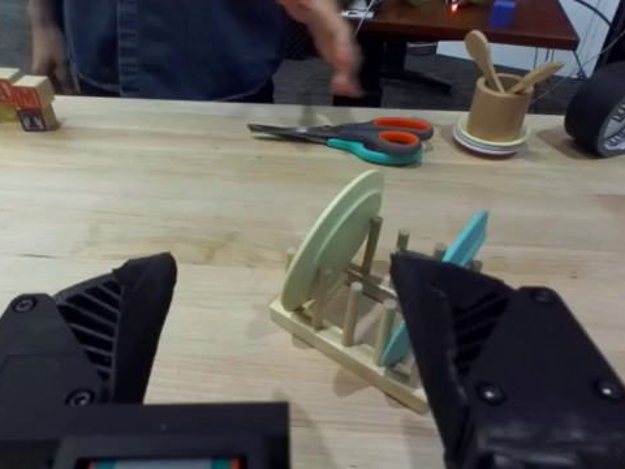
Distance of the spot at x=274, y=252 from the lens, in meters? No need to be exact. Approximately 0.42 m.
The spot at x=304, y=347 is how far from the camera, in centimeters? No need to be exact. Approximately 35 cm.
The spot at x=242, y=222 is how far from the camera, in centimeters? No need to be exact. Approximately 45 cm.
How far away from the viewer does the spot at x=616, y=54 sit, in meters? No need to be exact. Approximately 2.08 m.
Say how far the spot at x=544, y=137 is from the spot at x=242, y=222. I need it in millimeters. Approximately 397 mm.
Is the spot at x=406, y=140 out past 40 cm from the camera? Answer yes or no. Yes.
